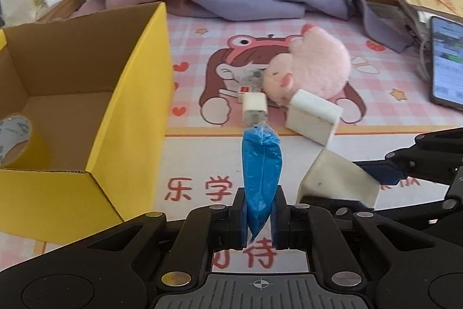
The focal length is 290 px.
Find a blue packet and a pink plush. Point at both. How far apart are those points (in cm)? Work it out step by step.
Blue packet: at (260, 166), depth ~ 12.8 cm
Pink plush: at (312, 65), depth ~ 31.2 cm
Difference across the image ~ 10.0 cm
Depth difference = 31.2 - 12.8 = 18.4 cm
Distance = sqrt(difference across the image**2 + depth difference**2) = sqrt(10.0**2 + 18.4**2) = 20.9 cm
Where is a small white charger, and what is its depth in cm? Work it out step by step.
Position in the image: (255, 108)
Opposite edges: (242, 109), (267, 108)
Size in pixels = sqrt((267 - 242)**2 + (109 - 108)**2) = 25 px
Physical size ~ 2.6 cm
Distance = focal length * physical size / size in pixels = 290 * 2.6 / 25 = 30.2 cm
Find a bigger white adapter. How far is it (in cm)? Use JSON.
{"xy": [314, 118], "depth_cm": 28.9}
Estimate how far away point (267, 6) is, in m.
0.491
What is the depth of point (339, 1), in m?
0.519
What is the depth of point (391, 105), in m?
0.370
